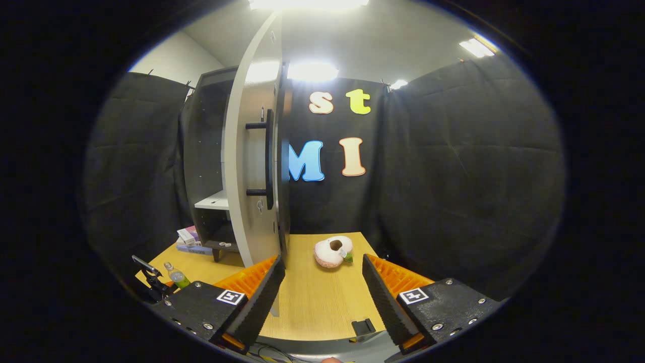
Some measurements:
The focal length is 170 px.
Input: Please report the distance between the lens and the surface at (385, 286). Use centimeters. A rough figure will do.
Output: 8 centimetres
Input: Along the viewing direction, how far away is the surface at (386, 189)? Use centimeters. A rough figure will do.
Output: 100 centimetres
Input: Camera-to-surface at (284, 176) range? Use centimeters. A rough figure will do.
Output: 58 centimetres
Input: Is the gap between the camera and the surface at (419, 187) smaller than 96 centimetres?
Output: yes
